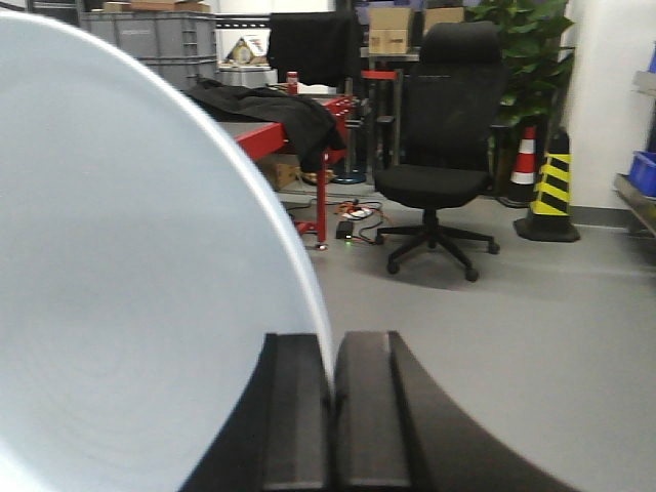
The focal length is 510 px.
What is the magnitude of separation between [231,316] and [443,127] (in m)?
2.564

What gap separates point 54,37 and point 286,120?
1938mm

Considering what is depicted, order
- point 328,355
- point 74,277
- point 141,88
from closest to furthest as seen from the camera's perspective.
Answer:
point 328,355 < point 141,88 < point 74,277

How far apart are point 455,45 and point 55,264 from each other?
8.366 feet

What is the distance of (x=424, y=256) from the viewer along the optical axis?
105.48 inches

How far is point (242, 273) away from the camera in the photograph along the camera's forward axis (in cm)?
13.5

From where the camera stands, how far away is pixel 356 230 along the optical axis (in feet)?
9.980

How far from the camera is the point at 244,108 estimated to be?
207.2cm

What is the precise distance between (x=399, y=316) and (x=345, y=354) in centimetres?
207.0

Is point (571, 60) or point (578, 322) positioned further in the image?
point (571, 60)

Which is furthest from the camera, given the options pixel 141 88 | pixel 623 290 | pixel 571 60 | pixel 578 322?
pixel 571 60

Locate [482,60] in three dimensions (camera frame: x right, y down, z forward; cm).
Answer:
(73.8, -80.2, 245.0)

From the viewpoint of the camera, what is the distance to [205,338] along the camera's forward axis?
147 mm

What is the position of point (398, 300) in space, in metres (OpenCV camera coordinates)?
(0.310, 0.322, 2.246)

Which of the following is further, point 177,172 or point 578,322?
point 578,322

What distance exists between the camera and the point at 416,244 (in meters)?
2.562

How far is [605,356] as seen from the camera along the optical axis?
6.114ft

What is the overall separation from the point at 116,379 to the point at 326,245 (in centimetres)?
263.7

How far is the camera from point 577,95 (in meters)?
2.921

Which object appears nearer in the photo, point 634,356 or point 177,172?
point 177,172

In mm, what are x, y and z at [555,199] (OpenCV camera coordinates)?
(1265, -160, 2851)

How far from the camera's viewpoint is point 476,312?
2.149 metres

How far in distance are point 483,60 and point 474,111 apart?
0.235 metres
